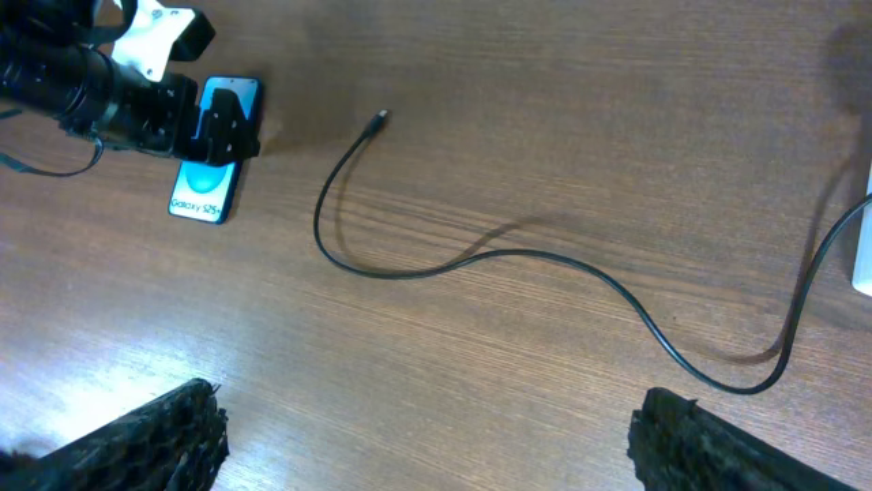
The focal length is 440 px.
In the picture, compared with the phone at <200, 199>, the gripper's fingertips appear lower.
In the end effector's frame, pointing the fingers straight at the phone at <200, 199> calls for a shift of 241 mm left and 76 mm down.
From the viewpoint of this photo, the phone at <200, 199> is 454 mm away.
